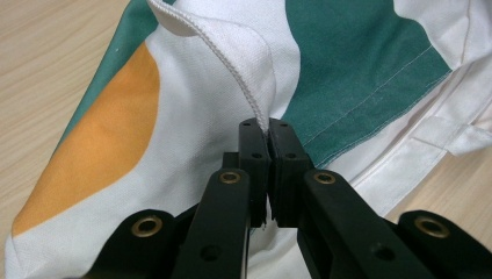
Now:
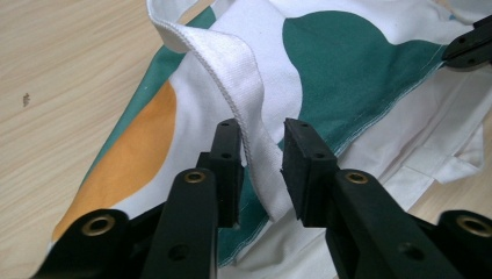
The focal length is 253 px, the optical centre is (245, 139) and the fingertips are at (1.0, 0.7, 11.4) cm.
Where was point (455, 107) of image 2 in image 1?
[472, 71]
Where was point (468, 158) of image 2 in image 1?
[487, 126]
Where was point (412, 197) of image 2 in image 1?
[421, 171]
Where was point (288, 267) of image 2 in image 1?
[278, 255]
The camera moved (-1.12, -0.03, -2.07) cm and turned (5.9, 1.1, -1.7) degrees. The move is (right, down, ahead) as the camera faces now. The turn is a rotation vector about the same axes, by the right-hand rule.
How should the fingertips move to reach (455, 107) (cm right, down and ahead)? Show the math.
Same point in image 1: (472, 71)
Lens distortion: small
With the camera's turn undone = (472, 71) rotated by (-5.9, -1.1, 1.7) degrees = (460, 106)
Shift in x = 460 − 455 = 5 px, too small to triangulate
Depth by eye ≈ 23.3 cm
Right of the camera ≈ 19.6 cm
Down from the camera ≈ -3.0 cm
Offset = (right, down, depth) − fingertips = (19.6, -3.0, 23.3) − (1.0, 0.7, 11.4) = (18.6, -3.7, 11.9) cm
Would the fingertips close on that exact spot? no
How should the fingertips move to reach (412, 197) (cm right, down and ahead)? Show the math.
Same point in image 1: (421, 171)
Lens distortion: small
With the camera's turn undone = (421, 171) rotated by (-5.9, -1.1, 1.7) degrees = (416, 203)
Shift in y = 203 − 197 = 6 px, too small to triangulate
Depth by eye ≈ 19.1 cm
Right of the camera = (x − centre x) × depth / focal length = (412 − 245) × 19.1 / 253 = 12.6 cm
Down from the camera = (y − centre y) × depth / focal length = (197 − 139) × 19.1 / 253 = 4.4 cm
Offset = (right, down, depth) − fingertips = (12.6, 4.4, 19.1) − (1.0, 0.7, 11.4) = (11.6, 3.7, 7.7) cm
Would the fingertips close on that exact spot? no
